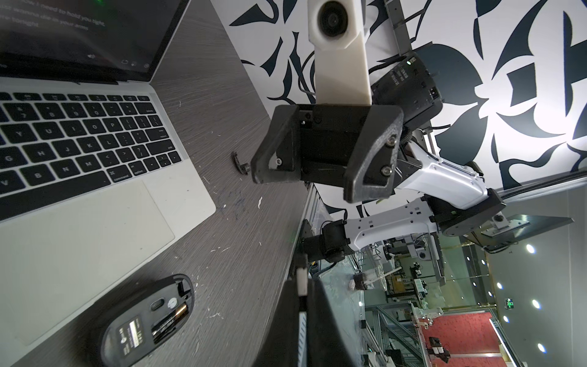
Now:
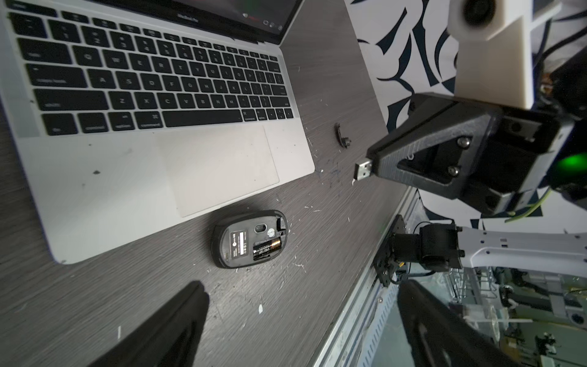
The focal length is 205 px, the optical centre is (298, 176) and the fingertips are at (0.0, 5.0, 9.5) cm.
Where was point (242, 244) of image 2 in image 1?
[135, 334]
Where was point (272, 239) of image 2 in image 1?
[175, 309]
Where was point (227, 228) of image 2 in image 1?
[110, 327]
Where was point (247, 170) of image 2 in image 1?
[128, 241]
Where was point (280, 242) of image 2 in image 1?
[186, 306]
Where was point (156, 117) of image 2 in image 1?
out of view
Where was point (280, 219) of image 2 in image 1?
[181, 282]
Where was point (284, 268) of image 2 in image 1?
[197, 328]
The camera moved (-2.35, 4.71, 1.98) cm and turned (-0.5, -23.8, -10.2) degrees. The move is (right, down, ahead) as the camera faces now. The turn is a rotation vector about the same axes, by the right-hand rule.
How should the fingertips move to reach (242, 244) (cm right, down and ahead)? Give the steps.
Same point in image 1: (135, 334)
Lens distortion: small, but non-square pixels can throw off triangulation
Depth by eye ~ 22.9 cm
Right of the camera ~ -6.3 cm
Down from the camera ~ 7.1 cm
Offset = (right, down, depth) - fingertips = (-6.3, 7.1, 22.9) - (0.0, 5.0, 9.5) = (-6.3, 2.1, 13.4) cm
If I closed now, would that point be between the fingertips? no
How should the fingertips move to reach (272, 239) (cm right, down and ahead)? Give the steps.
Same point in image 1: (175, 309)
Lens distortion: small, but non-square pixels can throw off triangulation
Depth by eye ~ 25.4 cm
Right of the camera ~ -3.3 cm
Down from the camera ~ 7.3 cm
Offset = (right, down, depth) - fingertips = (-3.3, 7.3, 25.4) - (0.0, 5.0, 9.5) = (-3.3, 2.3, 15.9) cm
If I closed now, would that point be between the fingertips? no
